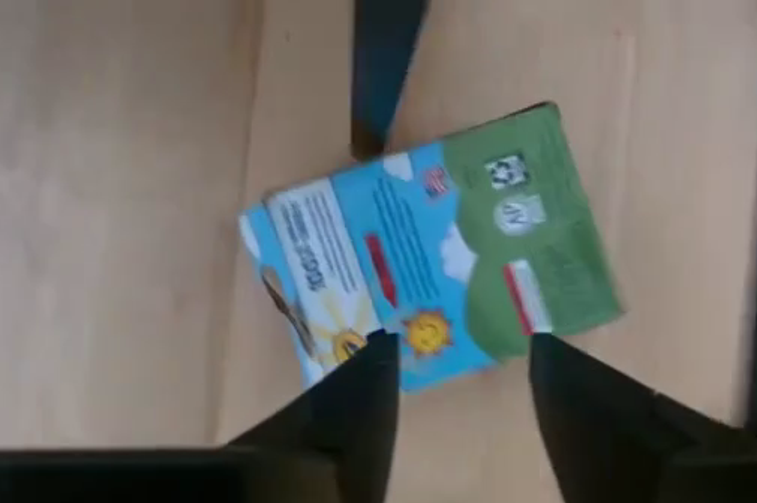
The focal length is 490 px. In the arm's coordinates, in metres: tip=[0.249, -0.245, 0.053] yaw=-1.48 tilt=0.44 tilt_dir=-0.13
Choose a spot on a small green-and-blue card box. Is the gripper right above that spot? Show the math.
Small green-and-blue card box: pixel (435, 270)
Spot straight below the gripper: (443, 345)
Gap right in the picture ≈ -0.003 m
Gap up in the picture ≈ 0.023 m
Picture right, in the arm's axes = (cos(yaw), sin(yaw)) = (cos(-1.48), sin(-1.48)) = (0.091, -0.996)
Picture up, in the arm's axes = (-sin(yaw), cos(yaw)) = (0.996, 0.091)
Move = gap right * picture right + gap up * picture up = -0.003 * (0.091, -0.996) + 0.023 * (0.996, 0.091) = (0.023, 0.005) m
Target = tip + move = (0.249, -0.245) + (0.023, 0.005) = (0.272, -0.240) m
Distance to move = sqrt(0.023^2 + 0.005^2) = 0.024 m
Lined up (within 0.02 m)? 0.024 >= 0.02, so no
